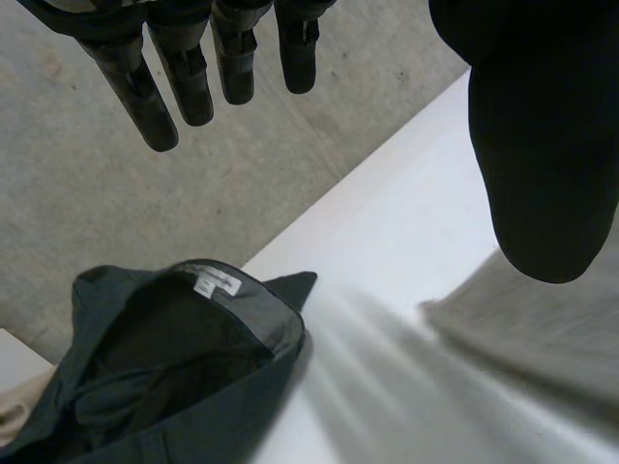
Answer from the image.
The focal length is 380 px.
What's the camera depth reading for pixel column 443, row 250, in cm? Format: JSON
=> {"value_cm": 32.9}
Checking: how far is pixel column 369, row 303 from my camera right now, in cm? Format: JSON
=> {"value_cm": 33.7}
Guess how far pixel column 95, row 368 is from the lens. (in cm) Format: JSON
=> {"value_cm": 32.9}
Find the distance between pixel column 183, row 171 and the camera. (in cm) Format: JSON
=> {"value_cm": 61.9}
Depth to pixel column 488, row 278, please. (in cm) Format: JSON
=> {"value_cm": 27.3}
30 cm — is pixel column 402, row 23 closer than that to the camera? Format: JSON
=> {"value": false}
